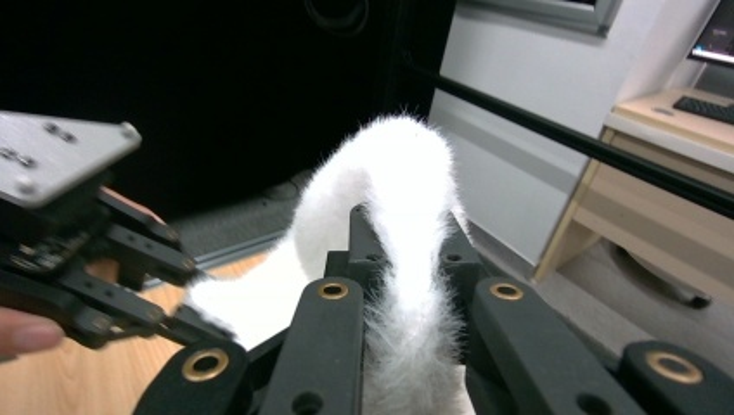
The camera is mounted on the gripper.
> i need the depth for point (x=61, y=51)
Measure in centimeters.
Depth: 103.3 cm.
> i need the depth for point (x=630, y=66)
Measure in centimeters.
Depth: 104.5 cm.
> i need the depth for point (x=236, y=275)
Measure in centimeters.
Depth: 58.2 cm.
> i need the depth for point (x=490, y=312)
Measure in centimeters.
Depth: 6.5 cm.
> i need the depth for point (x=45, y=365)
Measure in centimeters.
Depth: 43.5 cm.
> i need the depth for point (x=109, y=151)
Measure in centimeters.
Depth: 16.9 cm.
